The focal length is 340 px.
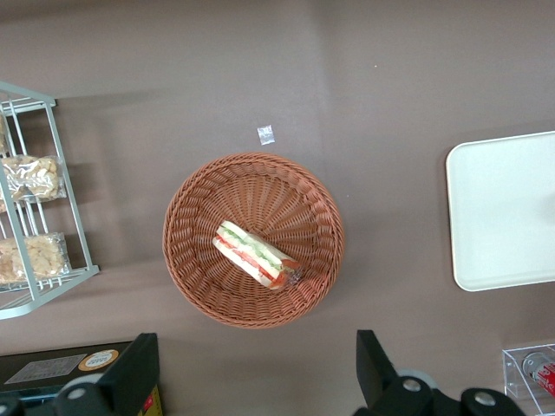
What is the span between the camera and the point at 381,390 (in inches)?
4.29

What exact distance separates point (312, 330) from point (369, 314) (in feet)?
0.36

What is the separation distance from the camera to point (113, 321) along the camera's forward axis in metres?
0.63

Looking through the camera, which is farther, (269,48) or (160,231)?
(160,231)

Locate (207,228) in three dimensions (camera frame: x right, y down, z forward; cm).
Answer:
(-12.7, 2.7, 59.0)

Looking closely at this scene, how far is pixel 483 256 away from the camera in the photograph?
0.59 metres

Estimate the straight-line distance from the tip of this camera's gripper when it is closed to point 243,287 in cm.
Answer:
44.9

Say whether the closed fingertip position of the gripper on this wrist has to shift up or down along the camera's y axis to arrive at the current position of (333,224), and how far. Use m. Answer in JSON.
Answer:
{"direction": "up", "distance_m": 0.034}

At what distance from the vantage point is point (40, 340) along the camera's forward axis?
0.64 metres

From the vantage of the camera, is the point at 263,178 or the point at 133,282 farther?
the point at 133,282

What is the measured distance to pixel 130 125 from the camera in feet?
1.91

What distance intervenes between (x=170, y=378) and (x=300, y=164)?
0.48 metres

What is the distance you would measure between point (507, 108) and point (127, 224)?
69.0 centimetres

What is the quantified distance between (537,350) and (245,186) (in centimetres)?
61.1

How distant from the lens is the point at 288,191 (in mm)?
578

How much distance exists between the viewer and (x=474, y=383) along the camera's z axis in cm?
63.1

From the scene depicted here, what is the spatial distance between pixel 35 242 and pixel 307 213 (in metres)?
0.43

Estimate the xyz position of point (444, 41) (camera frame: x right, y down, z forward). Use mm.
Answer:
(273, -286, 554)

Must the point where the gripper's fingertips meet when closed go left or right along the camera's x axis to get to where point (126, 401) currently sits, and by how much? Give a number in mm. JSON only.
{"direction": "left", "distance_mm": 41}

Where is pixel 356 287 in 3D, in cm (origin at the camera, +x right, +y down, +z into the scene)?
(13.9, 13.5, 61.0)

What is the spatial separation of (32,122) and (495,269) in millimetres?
857

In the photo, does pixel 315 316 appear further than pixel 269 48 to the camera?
Yes

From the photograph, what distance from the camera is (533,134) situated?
1.853 ft

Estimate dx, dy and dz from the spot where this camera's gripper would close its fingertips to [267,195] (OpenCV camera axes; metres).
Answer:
(-0.010, -0.083, 0.417)

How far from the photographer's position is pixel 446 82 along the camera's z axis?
56.2cm
